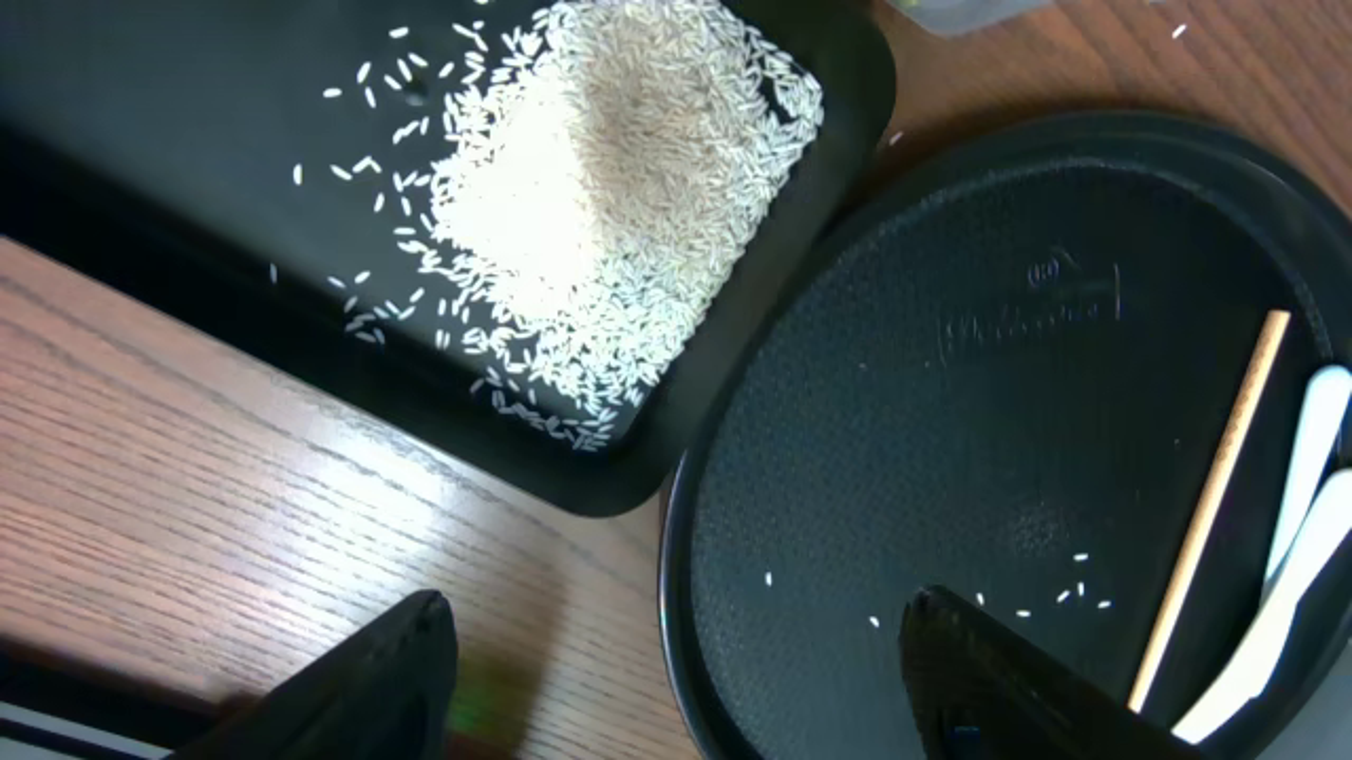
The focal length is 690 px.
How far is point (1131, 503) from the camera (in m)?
0.322
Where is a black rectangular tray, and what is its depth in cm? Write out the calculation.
Location: (127, 191)
Edges: (53, 258), (801, 258)
Apparent size = 801 − 53 = 748 px
Actual size ≈ 22.6 cm
Distance = focal length × actual size ÷ apparent size = 690 × 22.6 ÷ 748 = 20.8 cm
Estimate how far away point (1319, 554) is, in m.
0.338
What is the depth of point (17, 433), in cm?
23.2
